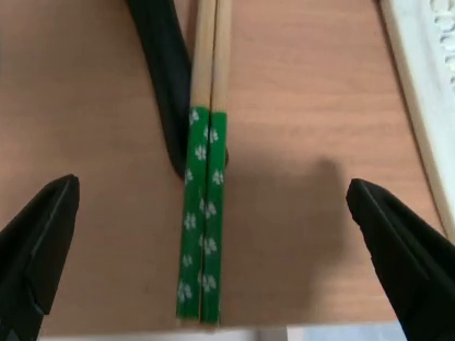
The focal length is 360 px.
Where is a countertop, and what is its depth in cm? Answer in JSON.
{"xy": [312, 262], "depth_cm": 14.2}
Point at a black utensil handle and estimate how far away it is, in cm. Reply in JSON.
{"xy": [160, 98], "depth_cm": 14.3}
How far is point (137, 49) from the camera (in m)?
0.149
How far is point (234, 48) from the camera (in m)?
0.149
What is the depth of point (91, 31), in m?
0.148
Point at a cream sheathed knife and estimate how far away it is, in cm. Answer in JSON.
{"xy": [454, 142], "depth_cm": 14.3}
